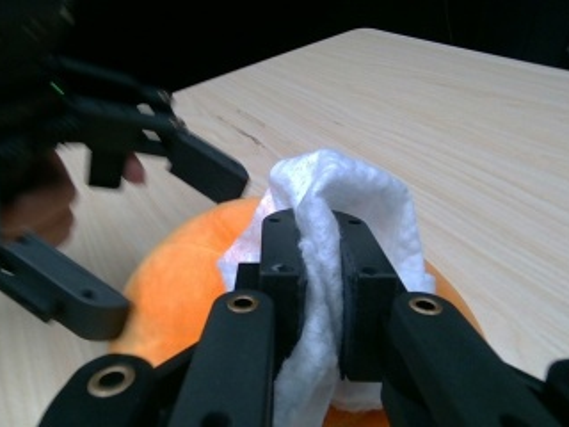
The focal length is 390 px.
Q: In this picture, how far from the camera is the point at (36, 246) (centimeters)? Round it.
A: 12 cm.
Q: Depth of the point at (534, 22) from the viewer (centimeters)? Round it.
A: 133 cm.
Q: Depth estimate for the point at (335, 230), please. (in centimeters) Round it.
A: 9 cm.
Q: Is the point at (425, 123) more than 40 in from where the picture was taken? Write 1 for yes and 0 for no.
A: 0
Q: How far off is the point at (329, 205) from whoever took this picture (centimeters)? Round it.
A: 11 cm.
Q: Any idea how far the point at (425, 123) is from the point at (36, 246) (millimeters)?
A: 356 mm.
